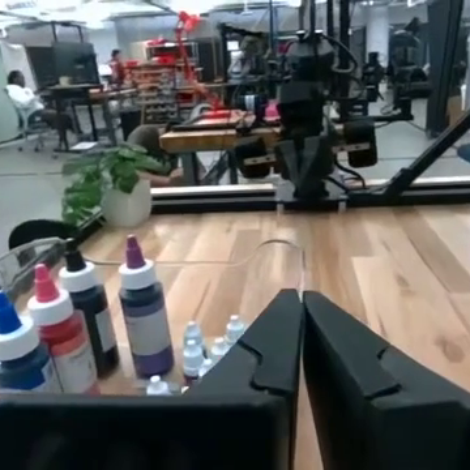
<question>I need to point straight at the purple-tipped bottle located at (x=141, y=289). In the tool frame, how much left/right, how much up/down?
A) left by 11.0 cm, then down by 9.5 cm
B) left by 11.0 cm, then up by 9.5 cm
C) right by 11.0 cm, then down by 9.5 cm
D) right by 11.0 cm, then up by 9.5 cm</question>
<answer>A) left by 11.0 cm, then down by 9.5 cm</answer>
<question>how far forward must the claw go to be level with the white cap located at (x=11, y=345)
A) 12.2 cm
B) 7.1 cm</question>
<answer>A) 12.2 cm</answer>
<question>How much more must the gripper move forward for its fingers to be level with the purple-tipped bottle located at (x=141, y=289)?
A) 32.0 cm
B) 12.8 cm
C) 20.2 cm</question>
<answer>C) 20.2 cm</answer>
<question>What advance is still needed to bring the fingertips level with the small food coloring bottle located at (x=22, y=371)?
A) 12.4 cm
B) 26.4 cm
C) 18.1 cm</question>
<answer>A) 12.4 cm</answer>
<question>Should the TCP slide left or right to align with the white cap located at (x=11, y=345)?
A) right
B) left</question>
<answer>B) left</answer>
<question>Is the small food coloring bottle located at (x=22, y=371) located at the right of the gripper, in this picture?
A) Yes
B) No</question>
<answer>B) No</answer>
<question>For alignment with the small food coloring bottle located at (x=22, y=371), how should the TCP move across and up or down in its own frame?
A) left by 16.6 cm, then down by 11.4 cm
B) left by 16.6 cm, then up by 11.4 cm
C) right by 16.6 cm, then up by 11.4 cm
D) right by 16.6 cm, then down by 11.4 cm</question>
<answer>A) left by 16.6 cm, then down by 11.4 cm</answer>
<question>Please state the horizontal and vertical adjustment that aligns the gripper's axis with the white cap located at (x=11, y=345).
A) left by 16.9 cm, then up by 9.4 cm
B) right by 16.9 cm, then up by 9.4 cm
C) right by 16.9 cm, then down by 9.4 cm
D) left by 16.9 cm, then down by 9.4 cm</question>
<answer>D) left by 16.9 cm, then down by 9.4 cm</answer>
